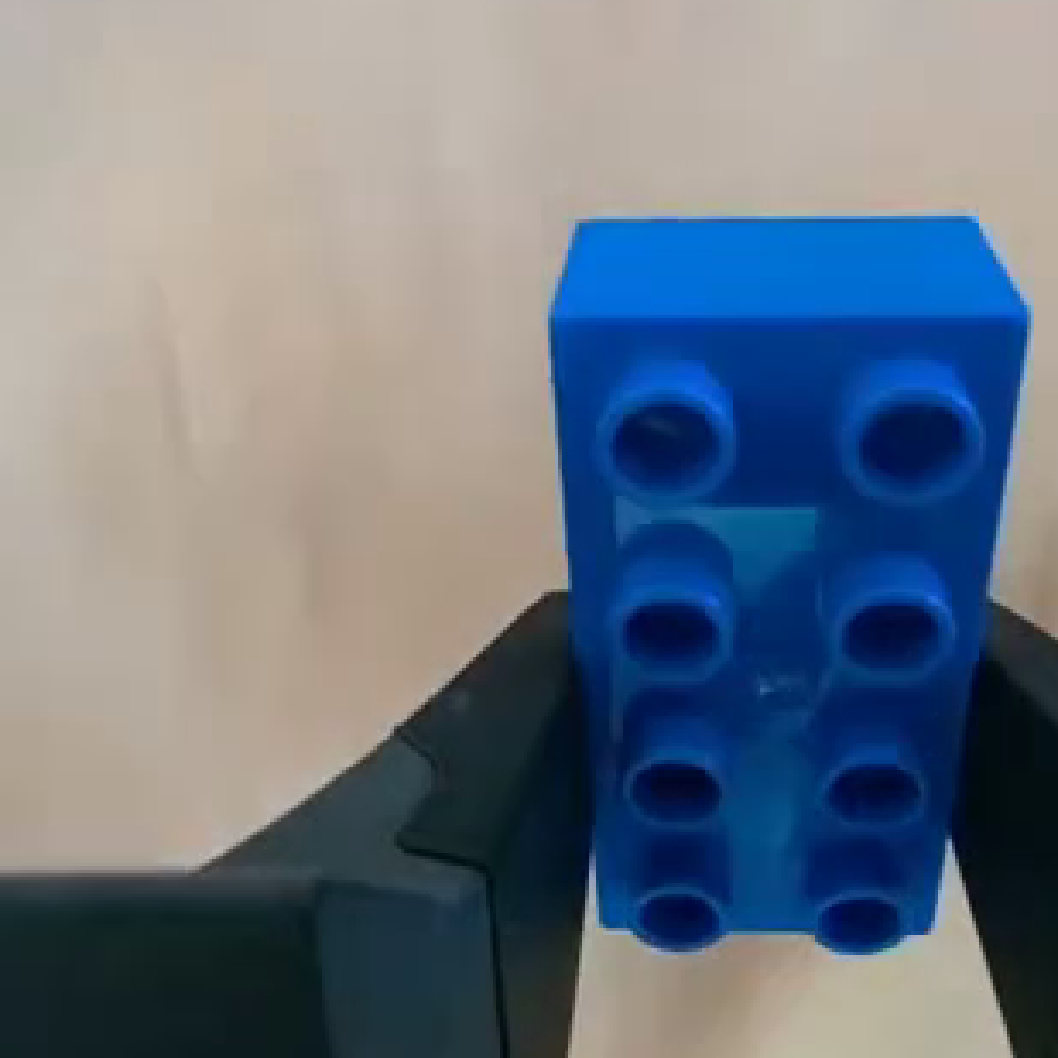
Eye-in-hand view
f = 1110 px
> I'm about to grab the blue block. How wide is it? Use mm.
Approx. 30 mm.
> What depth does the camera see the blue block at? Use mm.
Approx. 73 mm.
